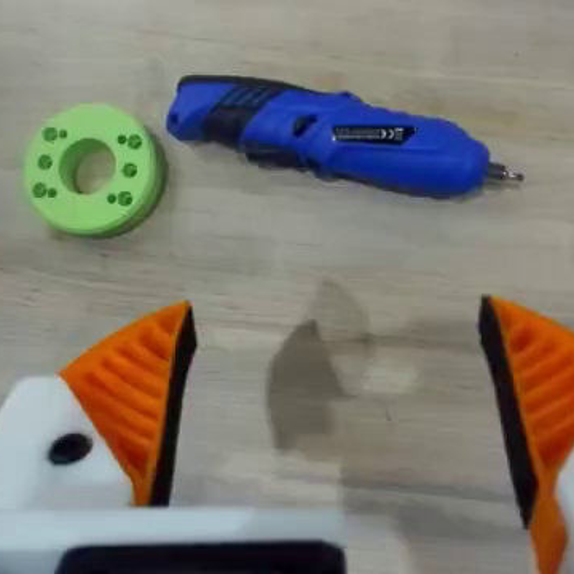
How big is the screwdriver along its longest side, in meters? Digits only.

0.218

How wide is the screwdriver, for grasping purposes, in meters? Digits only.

0.051

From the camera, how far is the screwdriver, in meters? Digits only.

0.354

